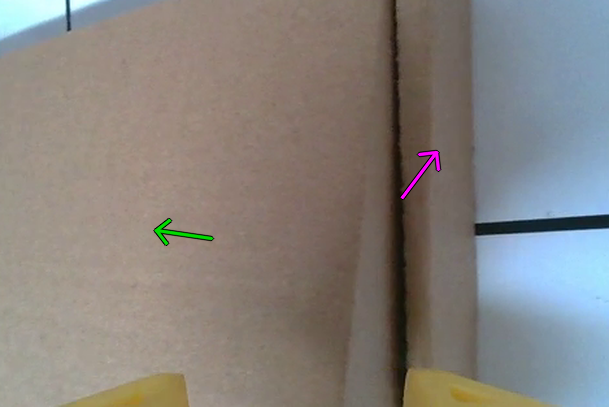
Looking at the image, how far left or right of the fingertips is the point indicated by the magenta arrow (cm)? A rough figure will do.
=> right: 4
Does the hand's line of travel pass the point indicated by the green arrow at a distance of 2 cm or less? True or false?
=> False
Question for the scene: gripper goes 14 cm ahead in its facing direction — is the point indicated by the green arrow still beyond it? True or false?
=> False
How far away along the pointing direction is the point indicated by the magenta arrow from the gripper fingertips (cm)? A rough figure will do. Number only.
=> 5
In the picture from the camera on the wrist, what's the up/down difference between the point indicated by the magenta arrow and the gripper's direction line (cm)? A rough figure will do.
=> up: 3
